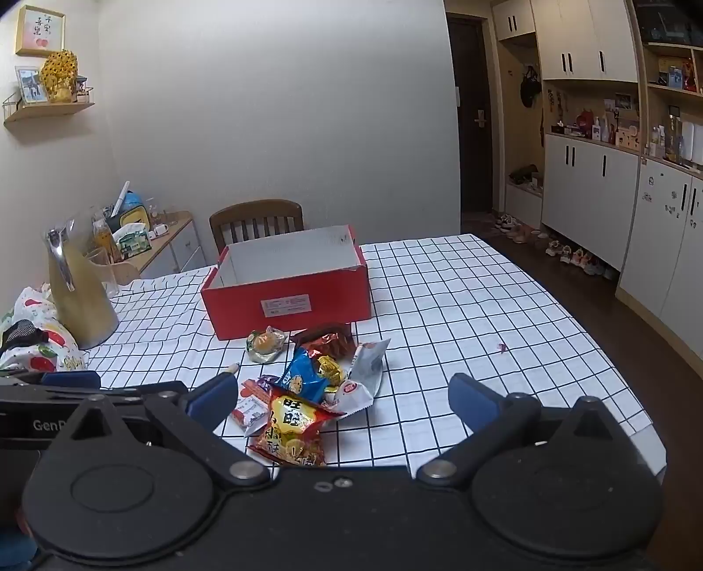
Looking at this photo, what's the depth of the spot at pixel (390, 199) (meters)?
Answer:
1.44
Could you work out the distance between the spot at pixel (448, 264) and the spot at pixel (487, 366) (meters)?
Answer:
0.33
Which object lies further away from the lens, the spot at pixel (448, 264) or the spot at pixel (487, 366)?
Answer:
spot at pixel (448, 264)
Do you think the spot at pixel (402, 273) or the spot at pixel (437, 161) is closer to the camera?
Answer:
spot at pixel (402, 273)
